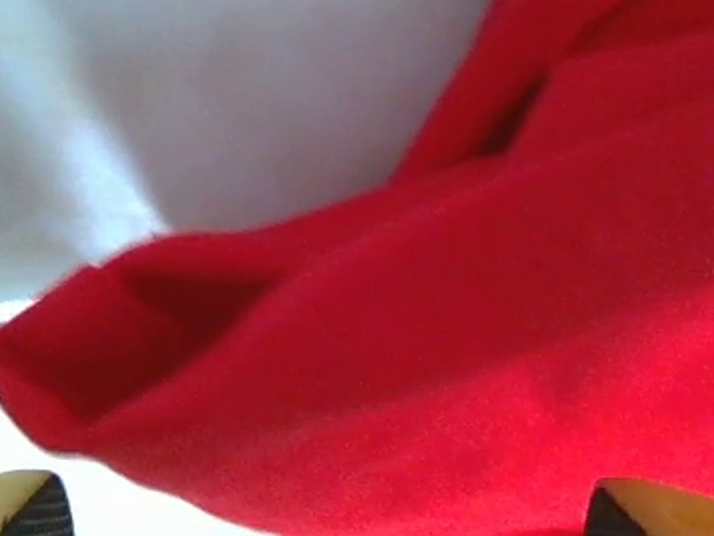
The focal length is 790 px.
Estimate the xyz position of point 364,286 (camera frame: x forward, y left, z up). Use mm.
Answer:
(91, -1, -2)

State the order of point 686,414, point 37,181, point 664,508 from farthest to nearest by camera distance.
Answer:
point 686,414 → point 37,181 → point 664,508

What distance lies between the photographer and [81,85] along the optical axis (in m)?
0.101

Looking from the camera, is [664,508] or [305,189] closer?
[664,508]

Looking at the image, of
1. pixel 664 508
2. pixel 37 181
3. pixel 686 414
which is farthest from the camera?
pixel 686 414

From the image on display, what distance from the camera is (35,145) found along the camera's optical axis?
0.338 feet

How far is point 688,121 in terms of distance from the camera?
0.093 m

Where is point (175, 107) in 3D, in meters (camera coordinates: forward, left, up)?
(0.107, 0.025, 0.022)

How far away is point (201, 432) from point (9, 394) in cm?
2.2

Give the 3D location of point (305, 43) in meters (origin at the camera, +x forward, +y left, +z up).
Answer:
(0.108, 0.007, 0.031)

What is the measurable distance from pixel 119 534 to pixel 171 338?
0.210 ft

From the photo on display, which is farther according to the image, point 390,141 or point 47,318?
point 390,141

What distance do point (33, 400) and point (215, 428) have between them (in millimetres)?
21

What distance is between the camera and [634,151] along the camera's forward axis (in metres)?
0.093

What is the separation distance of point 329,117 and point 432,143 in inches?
0.60

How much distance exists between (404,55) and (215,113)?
1.12 inches

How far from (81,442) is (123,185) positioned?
3.9 cm

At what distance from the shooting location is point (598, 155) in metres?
0.093

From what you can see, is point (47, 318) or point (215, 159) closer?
point (47, 318)

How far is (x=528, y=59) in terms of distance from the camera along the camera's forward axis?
0.107 metres

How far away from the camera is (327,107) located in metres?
0.113

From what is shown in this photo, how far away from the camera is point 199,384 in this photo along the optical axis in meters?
0.086

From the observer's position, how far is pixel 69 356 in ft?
0.291
